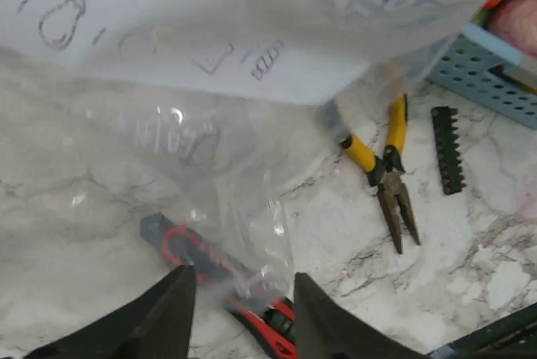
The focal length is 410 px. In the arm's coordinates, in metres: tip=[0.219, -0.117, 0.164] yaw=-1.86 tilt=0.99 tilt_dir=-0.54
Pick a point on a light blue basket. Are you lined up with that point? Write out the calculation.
Light blue basket: pixel (480, 69)
Where the gripper would land if lowered vertically: (177, 271)
Offset right in the picture: about 0.222 m
Offset up in the picture: about 0.154 m
Picture right, in the arm's axes = (cos(yaw), sin(yaw)) = (cos(-1.86), sin(-1.86)) = (-0.285, -0.958)
Picture up, in the arm's axes = (-sin(yaw), cos(yaw)) = (0.958, -0.285)
Move = offset right * picture right + offset up * picture up = 0.222 * (-0.285, -0.958) + 0.154 * (0.958, -0.285) = (0.084, -0.257) m
New position = tip + move = (0.219, -0.117) + (0.084, -0.257) = (0.303, -0.374) m
Length of the move = sqrt(0.084^2 + (-0.257)^2) = 0.270 m
Lined up (within 0.02 m)? 0.270 >= 0.02, so no
